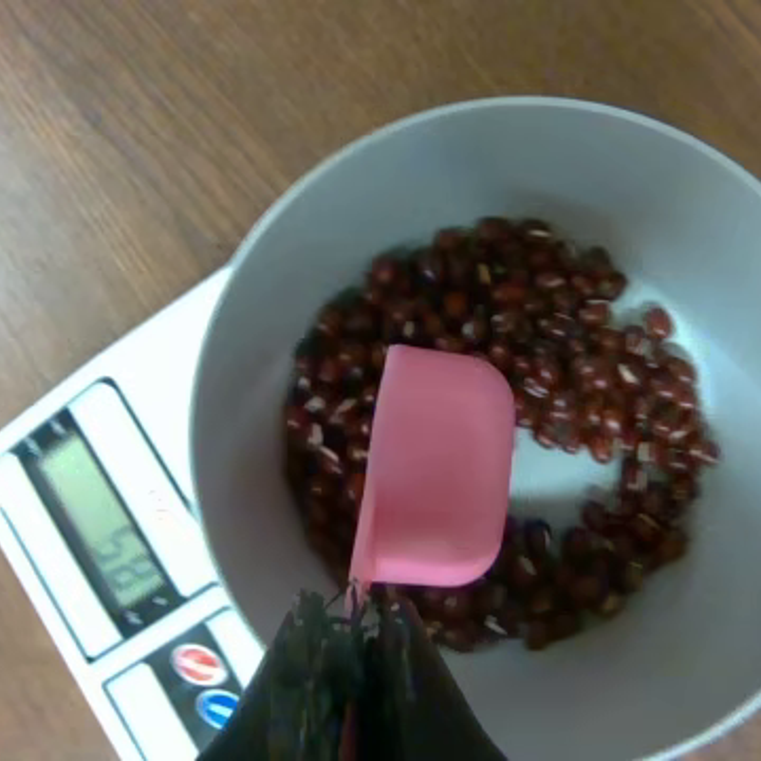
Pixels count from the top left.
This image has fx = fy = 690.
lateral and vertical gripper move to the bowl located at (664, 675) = Right: 6 cm; down: 3 cm
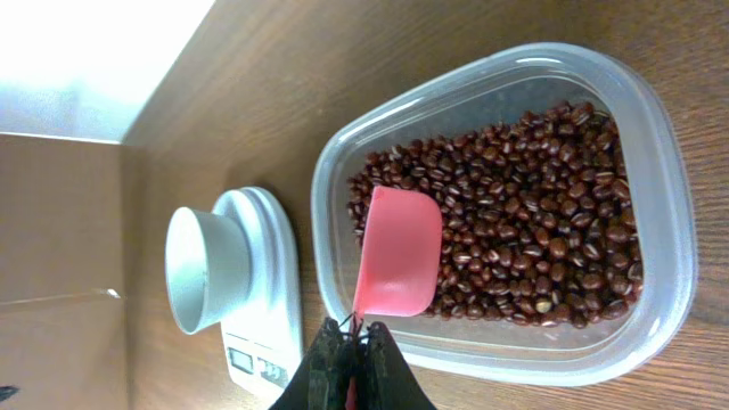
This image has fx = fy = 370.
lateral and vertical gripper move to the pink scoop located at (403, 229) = Right: 1 cm; up: 2 cm
